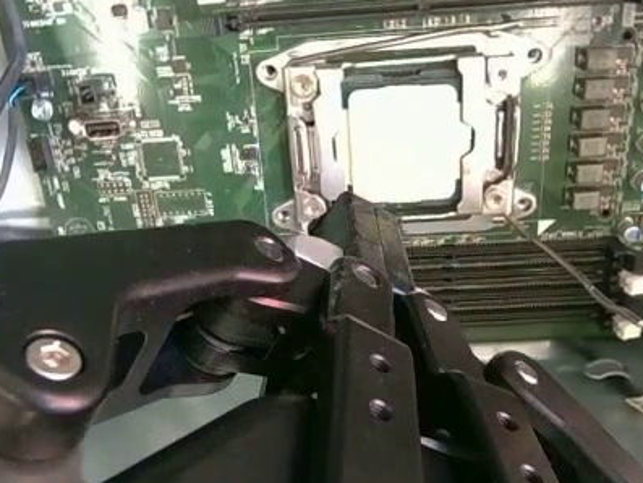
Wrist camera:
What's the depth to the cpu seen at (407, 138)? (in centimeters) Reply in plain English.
The depth of the cpu seen at (407, 138) is 23.8 cm.

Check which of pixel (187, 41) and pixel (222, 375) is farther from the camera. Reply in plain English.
As for pixel (187, 41) and pixel (222, 375), the farther away is pixel (187, 41).

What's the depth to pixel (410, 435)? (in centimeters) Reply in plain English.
By my estimate, pixel (410, 435) is 8.0 cm from the camera.

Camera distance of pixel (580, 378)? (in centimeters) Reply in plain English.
The camera is separated from pixel (580, 378) by 26.2 cm.

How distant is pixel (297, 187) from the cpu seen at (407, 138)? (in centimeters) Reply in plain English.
In the real scene, the cpu seen at (407, 138) and pixel (297, 187) are separated by 4.6 cm, point to point.

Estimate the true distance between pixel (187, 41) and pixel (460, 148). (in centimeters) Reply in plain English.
Pixel (460, 148) lies at a distance from pixel (187, 41) of about 10.8 cm.

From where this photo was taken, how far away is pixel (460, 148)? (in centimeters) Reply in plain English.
The depth of pixel (460, 148) is 24.0 cm.

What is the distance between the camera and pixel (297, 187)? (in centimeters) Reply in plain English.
Relative to the camera, pixel (297, 187) sits at a depth of 25.0 cm.

